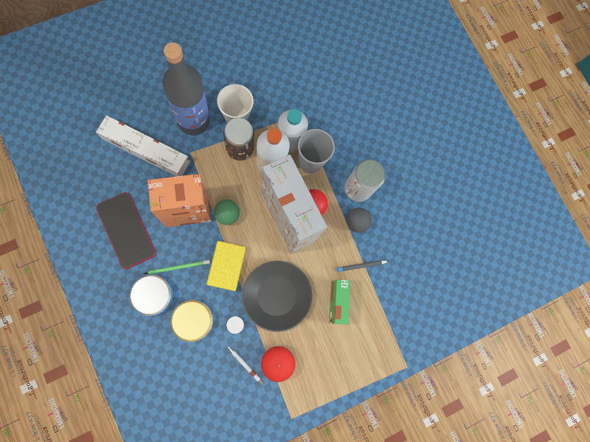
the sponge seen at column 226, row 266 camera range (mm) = 1035
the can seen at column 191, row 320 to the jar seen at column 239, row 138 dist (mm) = 392
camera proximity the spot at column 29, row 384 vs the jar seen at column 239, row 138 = jar seen at column 239, row 138
